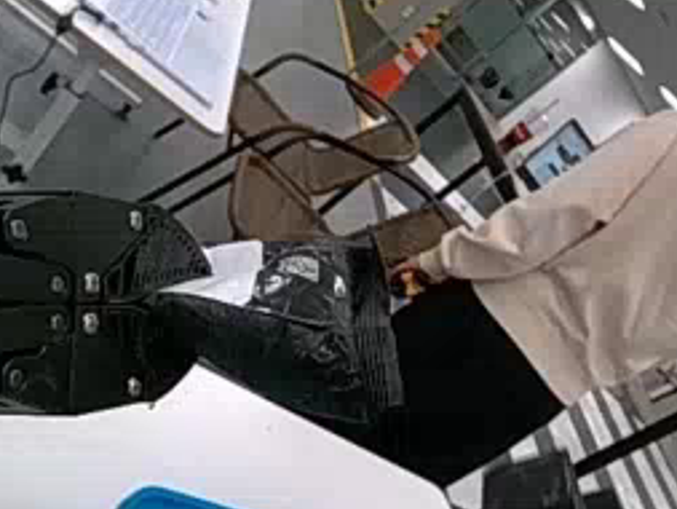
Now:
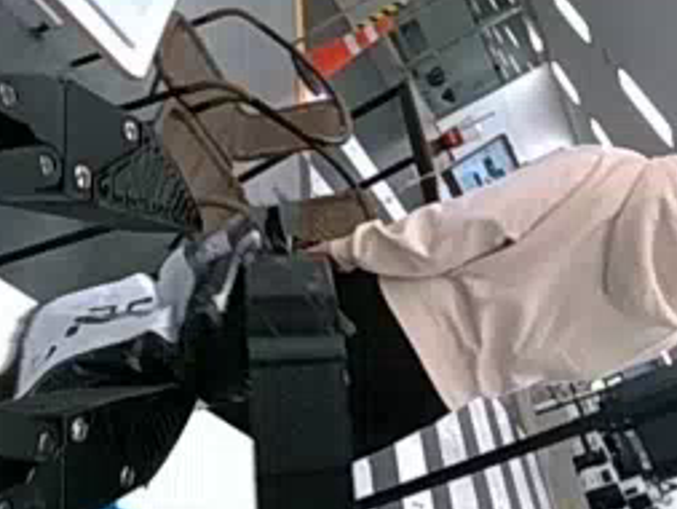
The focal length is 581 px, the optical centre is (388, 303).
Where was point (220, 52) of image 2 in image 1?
[283, 95]
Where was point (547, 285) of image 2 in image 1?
[648, 262]
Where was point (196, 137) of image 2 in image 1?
[275, 180]
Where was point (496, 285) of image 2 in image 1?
[594, 271]
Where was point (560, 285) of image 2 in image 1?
[663, 259]
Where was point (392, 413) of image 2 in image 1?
[506, 416]
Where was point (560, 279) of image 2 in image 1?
[662, 254]
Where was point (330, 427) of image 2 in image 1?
moved
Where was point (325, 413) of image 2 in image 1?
moved
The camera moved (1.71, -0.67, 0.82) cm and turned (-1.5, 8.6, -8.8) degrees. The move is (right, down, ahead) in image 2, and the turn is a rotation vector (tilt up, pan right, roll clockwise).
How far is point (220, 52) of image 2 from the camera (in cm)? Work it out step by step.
Same point in image 1: (283, 95)
Lens distortion: small
Without the rotation = (283, 95) rotated by (1.5, -8.6, 8.8) degrees = (225, 49)
Shift in x = 225 - 220 = 5 px, too small to triangulate
Depth: about 335.5 cm
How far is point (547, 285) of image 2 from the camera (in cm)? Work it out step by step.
Same point in image 1: (648, 262)
Lens distortion: small
Without the rotation = (648, 262) rotated by (1.5, -8.6, 8.8) degrees = (554, 281)
Shift in x = 554 - 547 = 7 px, too small to triangulate
Depth: about 101.3 cm
